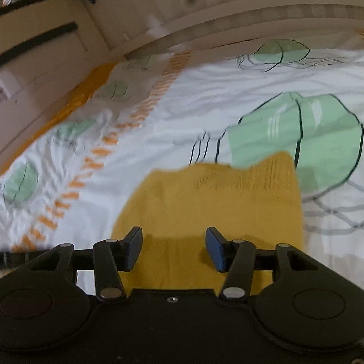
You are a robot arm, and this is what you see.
**Does the point at column 117, row 38 or the point at column 243, row 122 sit farther from the camera?
A: the point at column 243, row 122
B: the point at column 117, row 38**
B

**Does the point at column 283, row 78 or the point at column 65, row 130 sit farther from the camera?
A: the point at column 283, row 78
B: the point at column 65, row 130**
B

**Does the point at column 254, row 75 or the point at column 68, row 34 sit farther from the camera?
A: the point at column 254, row 75
B: the point at column 68, row 34**
B

**What's the distance from my viewpoint to the point at column 125, row 44?
A: 98 cm
B: 53 cm**
A

